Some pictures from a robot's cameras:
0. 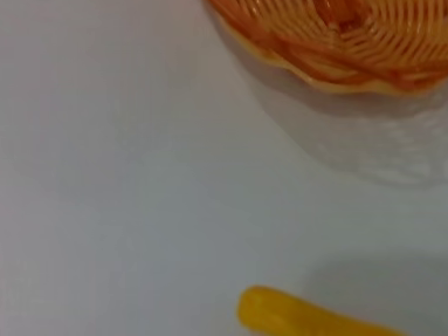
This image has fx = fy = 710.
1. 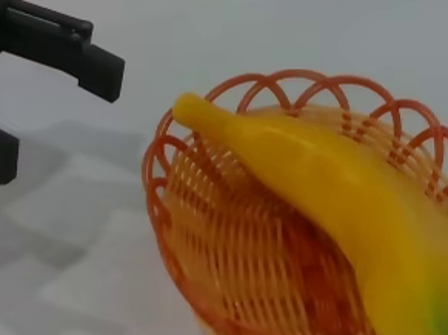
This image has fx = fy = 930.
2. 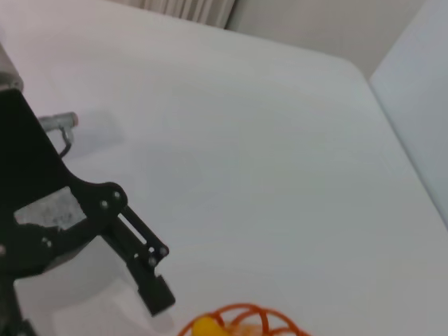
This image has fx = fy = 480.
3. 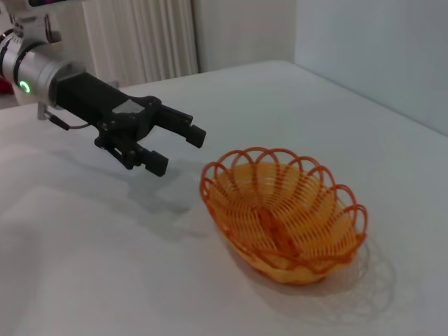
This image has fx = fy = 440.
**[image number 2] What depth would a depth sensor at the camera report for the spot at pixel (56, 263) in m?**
0.226 metres

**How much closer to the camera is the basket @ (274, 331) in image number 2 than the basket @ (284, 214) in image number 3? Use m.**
0.084 metres

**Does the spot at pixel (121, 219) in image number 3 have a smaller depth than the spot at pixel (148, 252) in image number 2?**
no

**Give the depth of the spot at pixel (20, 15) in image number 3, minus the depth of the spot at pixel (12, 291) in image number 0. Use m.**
0.195 metres

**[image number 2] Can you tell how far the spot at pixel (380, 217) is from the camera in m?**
0.469 metres

